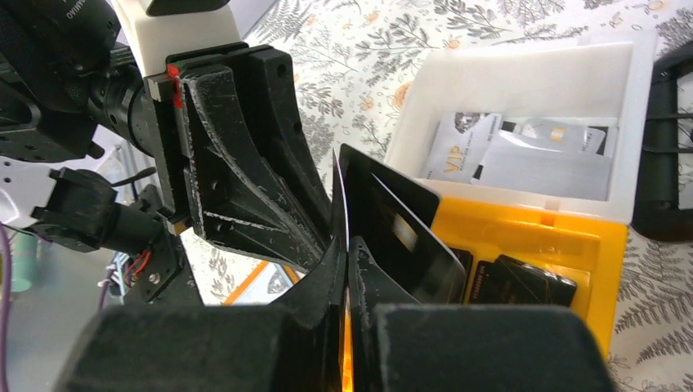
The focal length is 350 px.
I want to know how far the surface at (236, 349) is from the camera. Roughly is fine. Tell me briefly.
Estimated at 31 mm.
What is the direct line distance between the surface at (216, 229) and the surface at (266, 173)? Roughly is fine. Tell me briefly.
They're about 51 mm apart.
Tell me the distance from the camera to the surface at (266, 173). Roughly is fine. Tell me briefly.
About 179 mm from the camera.
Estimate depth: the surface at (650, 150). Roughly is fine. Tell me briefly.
Roughly 225 mm.
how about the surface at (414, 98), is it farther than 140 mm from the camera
yes
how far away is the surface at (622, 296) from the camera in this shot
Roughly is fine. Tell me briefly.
I'd say 224 mm.
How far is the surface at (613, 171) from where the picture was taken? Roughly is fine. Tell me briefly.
The depth is 184 mm.
